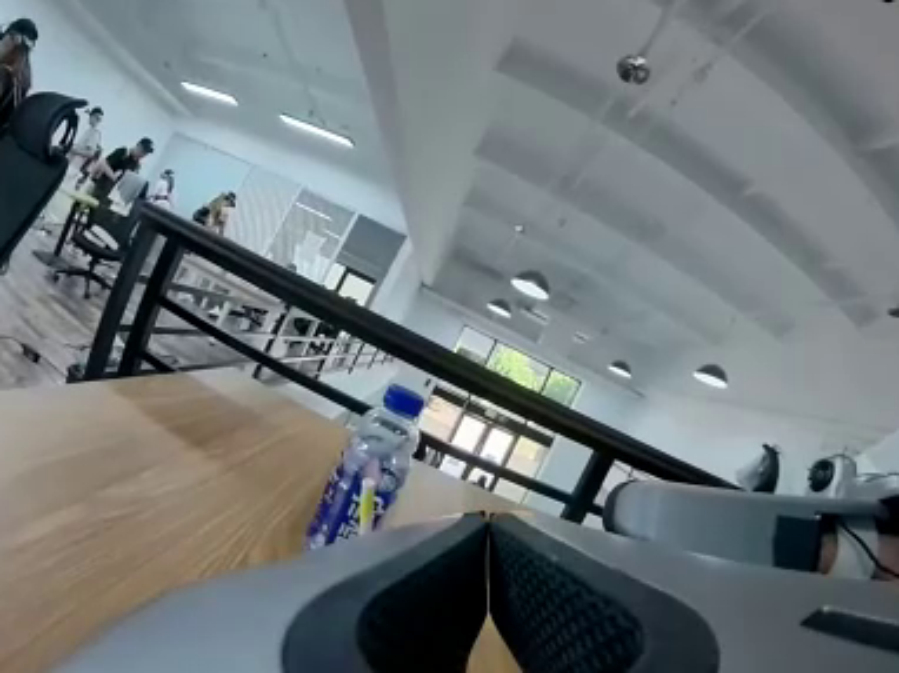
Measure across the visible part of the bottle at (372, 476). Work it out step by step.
True size ≈ 5.9 cm
Endpoints: (343, 461), (398, 489)
Apparent size = sqrt((398 - 343)^2 + (489 - 461)^2) = 62 px
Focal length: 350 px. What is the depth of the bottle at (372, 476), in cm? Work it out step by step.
Depth = focal length * true size / apparent size = 350 * 5.9 / 62 = 33.3 cm
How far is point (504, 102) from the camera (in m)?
3.501
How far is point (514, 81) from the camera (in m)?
3.170
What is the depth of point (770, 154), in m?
2.500
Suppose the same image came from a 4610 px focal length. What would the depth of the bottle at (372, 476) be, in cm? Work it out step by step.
Depth = focal length * true size / apparent size = 4610 * 5.9 / 62 = 438.7 cm
